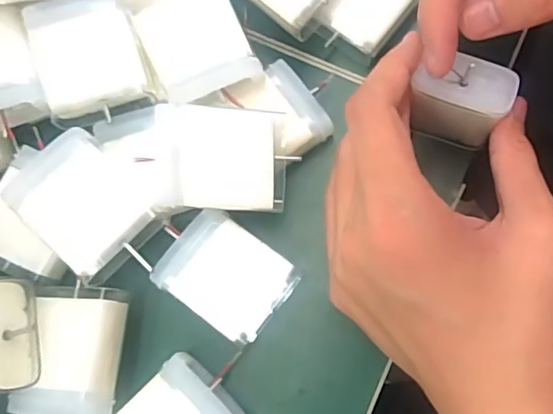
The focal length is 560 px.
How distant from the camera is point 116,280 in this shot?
0.821 ft

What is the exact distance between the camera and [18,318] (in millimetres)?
238

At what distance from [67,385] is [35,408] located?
15mm

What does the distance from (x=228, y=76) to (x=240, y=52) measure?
0.038 feet

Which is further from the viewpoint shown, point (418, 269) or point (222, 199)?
point (222, 199)

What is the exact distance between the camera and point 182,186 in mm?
236

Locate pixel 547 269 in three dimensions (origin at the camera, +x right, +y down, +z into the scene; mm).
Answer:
(98, 23, 190)

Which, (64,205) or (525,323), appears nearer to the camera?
(525,323)

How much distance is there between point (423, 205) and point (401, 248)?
16 millimetres

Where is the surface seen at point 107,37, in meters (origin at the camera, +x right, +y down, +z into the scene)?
(-0.069, -0.071, 0.252)

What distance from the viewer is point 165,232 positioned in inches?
9.98

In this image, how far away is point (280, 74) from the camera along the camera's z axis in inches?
10.20

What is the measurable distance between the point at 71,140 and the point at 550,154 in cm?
32.0

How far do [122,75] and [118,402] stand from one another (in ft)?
0.442

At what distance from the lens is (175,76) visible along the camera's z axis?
245 mm

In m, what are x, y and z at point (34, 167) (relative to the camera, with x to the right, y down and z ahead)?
(-0.094, -0.016, 0.242)

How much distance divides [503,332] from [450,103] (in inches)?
3.62

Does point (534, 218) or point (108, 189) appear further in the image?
point (108, 189)

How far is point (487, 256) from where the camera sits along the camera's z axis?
192 millimetres

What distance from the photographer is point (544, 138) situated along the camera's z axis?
39.2cm

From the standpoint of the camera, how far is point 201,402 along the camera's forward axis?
231 mm
